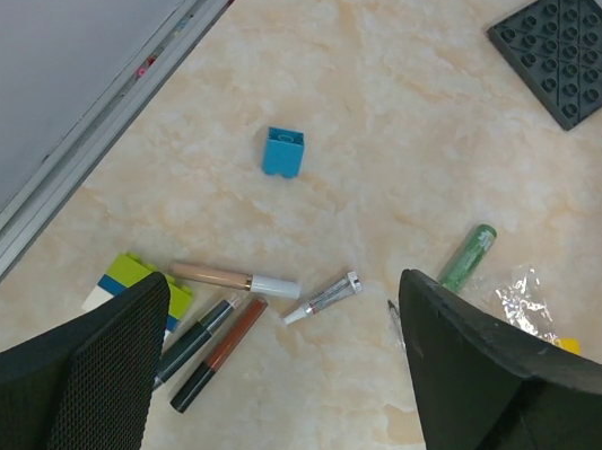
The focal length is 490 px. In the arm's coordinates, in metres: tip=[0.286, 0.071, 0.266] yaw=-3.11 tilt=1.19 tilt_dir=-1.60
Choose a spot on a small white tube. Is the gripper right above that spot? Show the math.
Small white tube: pixel (347, 287)
Going straight down, the gripper lands at: (238, 341)
Offset right in the picture ≈ 0.087 m
Offset up in the picture ≈ 0.044 m
Picture right, in the arm's axes = (cos(yaw), sin(yaw)) = (cos(-3.11), sin(-3.11)) = (-1.000, -0.032)
Picture up, in the arm's axes = (-sin(yaw), cos(yaw)) = (0.032, -1.000)
Move = offset right · picture right + offset up · picture up = 0.087 · (-1.000, -0.032) + 0.044 · (0.032, -1.000) = (-0.086, -0.047) m
Target = tip + move = (0.286, 0.071) + (-0.086, -0.047) = (0.200, 0.024) m
Length of the move = √((-0.086)² + (-0.047)²) = 0.098 m
Lined up (within 0.02 m)? 0.098 ≥ 0.02, so no
